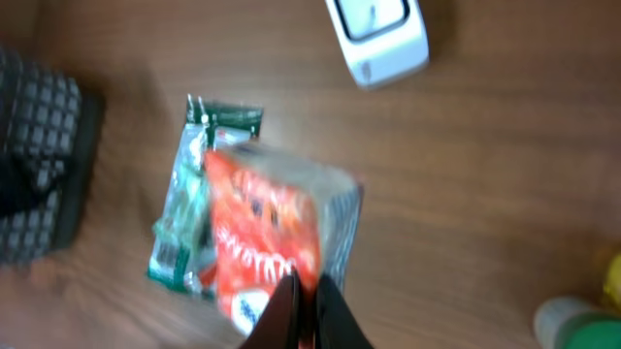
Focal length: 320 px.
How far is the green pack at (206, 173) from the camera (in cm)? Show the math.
Real size: about 29.3 cm
Opposite edges: (175, 289), (226, 103)
Size in pixels = sqrt((226 - 175)^2 + (289 - 103)^2) = 193 px
Depth = focal length * real size / size in pixels = 320 * 29.3 / 193 = 48.6 cm
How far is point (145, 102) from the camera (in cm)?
57.5
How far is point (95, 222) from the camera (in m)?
0.586
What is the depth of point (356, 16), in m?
0.348
